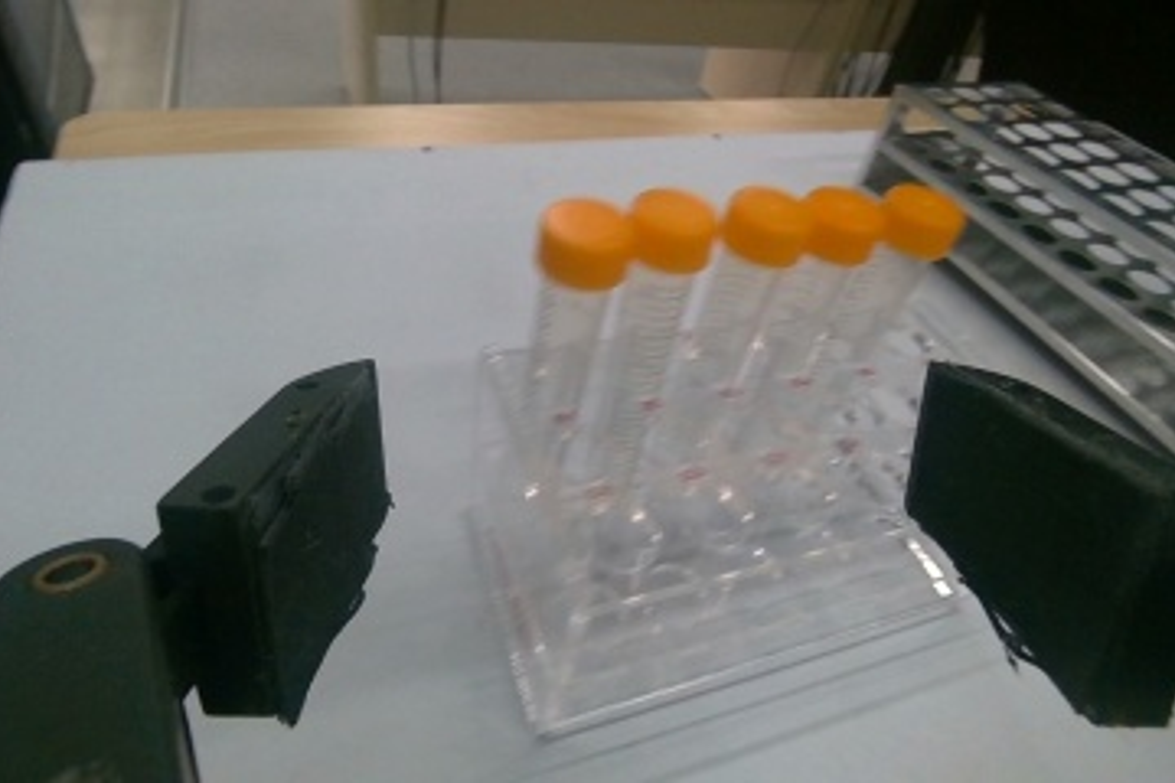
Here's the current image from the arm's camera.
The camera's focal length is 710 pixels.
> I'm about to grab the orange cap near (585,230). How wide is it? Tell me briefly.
To fit around the orange cap near (585,230), the fingers should spread 1.9 centimeters.
